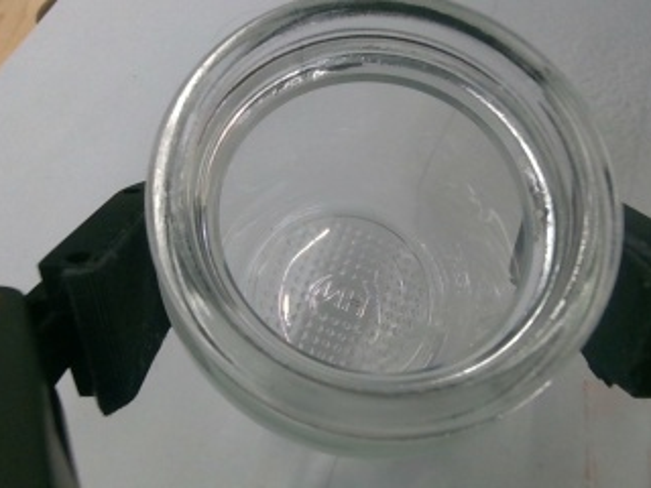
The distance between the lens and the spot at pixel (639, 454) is 6.7 in.
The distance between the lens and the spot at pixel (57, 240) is 9.4 in.
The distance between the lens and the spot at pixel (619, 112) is 9.2 in.
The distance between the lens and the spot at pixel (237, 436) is 7.5 in.
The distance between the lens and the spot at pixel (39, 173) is 10.1 in.
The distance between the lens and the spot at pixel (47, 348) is 2.8 in.
